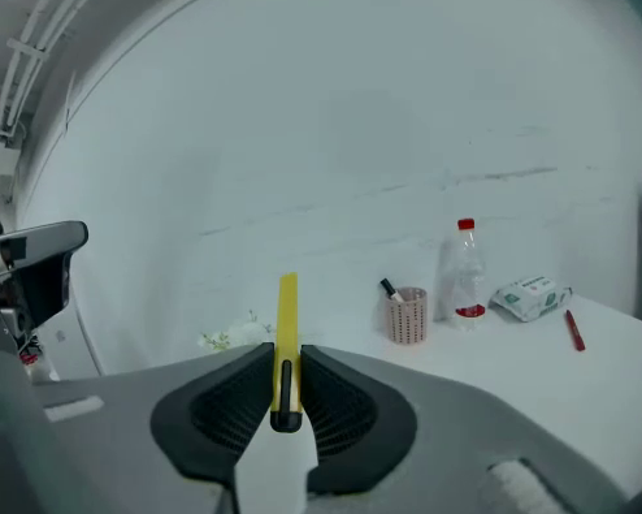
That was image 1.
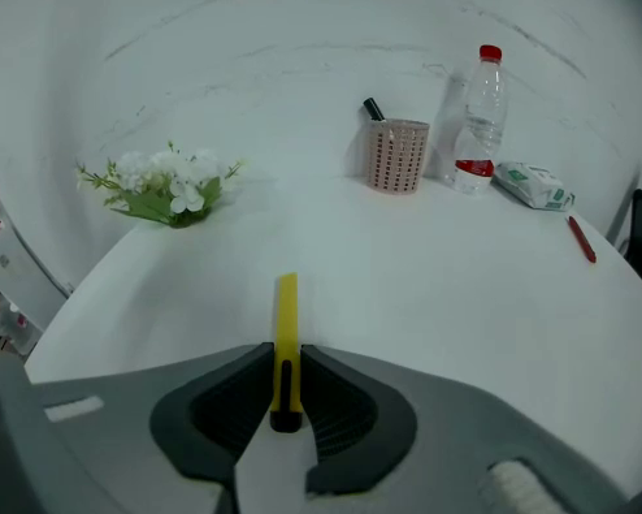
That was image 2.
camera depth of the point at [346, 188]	295 millimeters
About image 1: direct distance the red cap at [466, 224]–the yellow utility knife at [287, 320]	384 millimeters
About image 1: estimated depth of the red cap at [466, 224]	338 millimeters
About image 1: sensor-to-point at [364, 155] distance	398 millimeters
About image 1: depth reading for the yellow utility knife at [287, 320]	120 millimeters
